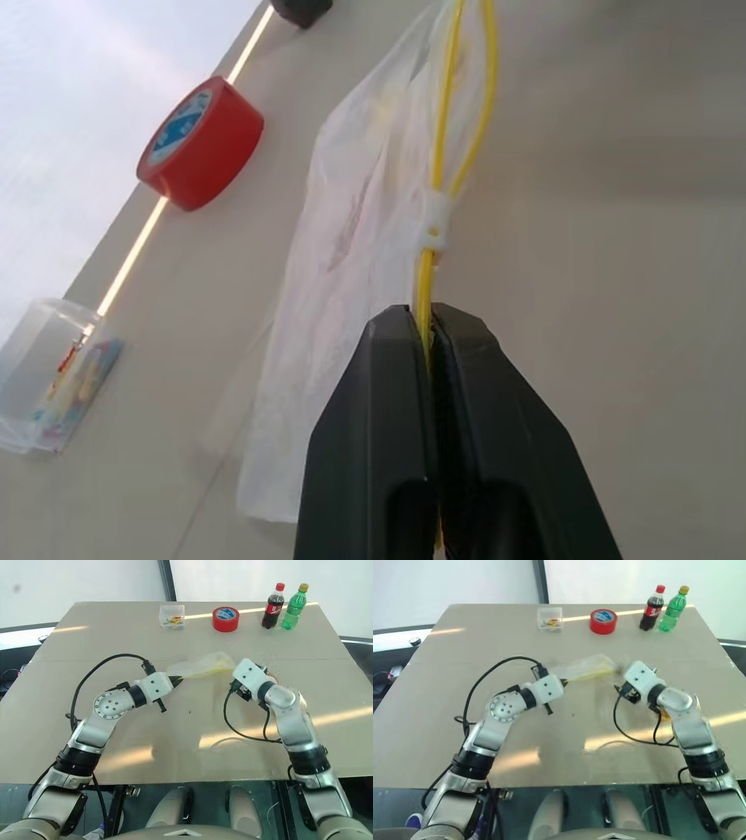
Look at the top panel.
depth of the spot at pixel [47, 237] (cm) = 68.5
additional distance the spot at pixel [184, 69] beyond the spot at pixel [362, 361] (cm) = 68.2
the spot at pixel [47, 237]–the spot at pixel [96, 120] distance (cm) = 17.3
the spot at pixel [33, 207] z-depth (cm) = 66.5
